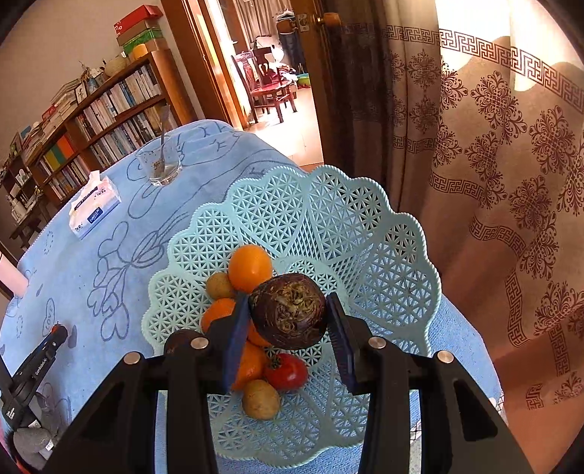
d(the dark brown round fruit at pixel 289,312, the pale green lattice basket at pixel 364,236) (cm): 9
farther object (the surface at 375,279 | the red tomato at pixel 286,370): surface at 375,279
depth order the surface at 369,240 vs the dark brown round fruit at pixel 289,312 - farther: surface at 369,240
